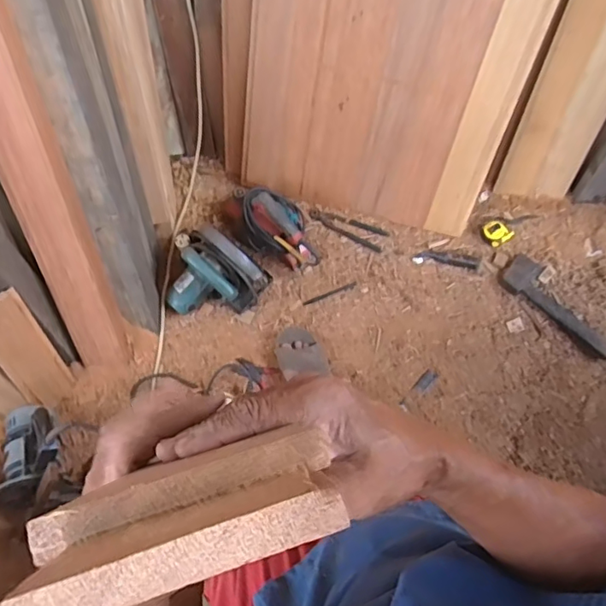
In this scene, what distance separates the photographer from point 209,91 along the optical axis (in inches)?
57.62

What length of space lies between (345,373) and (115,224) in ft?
2.069

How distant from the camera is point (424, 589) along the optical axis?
14.39 inches

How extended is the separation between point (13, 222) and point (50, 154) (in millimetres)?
198

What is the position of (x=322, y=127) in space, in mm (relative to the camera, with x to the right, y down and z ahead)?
(48, -427, 1341)

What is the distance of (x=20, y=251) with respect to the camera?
3.594ft

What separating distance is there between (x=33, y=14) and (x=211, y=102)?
64.3cm

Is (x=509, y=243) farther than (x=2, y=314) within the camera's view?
Yes

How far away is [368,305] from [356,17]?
2.111 feet

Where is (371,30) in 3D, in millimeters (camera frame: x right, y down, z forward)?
(144, -572, 1158)

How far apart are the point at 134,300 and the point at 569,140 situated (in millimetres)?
1124

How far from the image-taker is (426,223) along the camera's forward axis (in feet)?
4.719

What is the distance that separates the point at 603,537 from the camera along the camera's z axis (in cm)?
35.9

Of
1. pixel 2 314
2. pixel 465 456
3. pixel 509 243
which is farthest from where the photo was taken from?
pixel 509 243

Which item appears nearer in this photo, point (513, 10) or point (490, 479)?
point (490, 479)

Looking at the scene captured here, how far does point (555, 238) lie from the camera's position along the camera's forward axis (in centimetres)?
147.9

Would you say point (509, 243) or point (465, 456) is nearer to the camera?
point (465, 456)

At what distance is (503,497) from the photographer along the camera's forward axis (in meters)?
0.350

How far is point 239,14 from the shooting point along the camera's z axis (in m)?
1.226

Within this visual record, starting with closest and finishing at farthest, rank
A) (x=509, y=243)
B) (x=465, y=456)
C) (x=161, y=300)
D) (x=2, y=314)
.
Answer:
(x=465, y=456)
(x=2, y=314)
(x=161, y=300)
(x=509, y=243)

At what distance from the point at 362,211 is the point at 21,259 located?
2.728ft

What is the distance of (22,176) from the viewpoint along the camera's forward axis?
0.979 meters

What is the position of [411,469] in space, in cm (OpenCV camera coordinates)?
(6.3, 9.7, 31.5)
